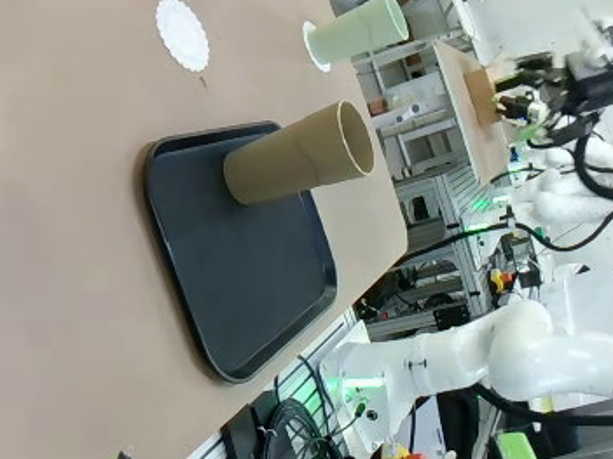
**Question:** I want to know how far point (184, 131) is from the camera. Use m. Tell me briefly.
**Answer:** 0.681 m or so.

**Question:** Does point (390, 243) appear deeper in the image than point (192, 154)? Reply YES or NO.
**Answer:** YES

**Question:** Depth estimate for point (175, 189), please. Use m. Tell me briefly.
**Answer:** 0.640 m, roughly.

